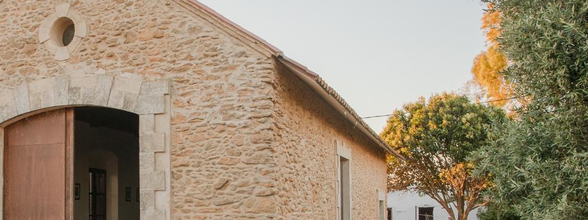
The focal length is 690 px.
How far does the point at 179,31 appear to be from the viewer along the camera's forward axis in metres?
7.60

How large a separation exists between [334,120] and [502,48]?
2.90 m

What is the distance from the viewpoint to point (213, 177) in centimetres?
725

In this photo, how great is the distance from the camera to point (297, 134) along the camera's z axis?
828 cm

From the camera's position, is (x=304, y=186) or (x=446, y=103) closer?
(x=304, y=186)

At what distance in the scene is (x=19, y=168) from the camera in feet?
26.9

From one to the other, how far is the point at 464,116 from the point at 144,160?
52.3 feet

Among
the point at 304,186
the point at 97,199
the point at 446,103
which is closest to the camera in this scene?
the point at 304,186

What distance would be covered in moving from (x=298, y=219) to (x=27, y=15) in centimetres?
418

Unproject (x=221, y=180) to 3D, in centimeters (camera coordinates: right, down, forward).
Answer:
(-78, 75, 721)

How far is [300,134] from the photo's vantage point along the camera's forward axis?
27.7 ft

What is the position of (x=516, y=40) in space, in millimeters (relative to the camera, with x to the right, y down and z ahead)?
(2528, -793, 8266)

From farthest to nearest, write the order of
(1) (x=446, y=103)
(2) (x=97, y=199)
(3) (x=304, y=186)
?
(1) (x=446, y=103), (2) (x=97, y=199), (3) (x=304, y=186)

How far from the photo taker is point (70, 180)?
7.99 metres

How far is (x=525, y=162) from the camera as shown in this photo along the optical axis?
28.5 ft

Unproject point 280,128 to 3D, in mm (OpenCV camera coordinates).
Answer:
(-158, 204, 7478)

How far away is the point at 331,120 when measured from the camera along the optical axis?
10.5 meters

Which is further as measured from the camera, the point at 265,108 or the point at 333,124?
the point at 333,124

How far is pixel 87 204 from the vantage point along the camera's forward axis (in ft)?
41.0

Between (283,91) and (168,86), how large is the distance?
1.28m

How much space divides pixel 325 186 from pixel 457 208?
14209 millimetres

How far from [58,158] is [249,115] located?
2.58 m

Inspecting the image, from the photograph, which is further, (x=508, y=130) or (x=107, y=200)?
(x=107, y=200)
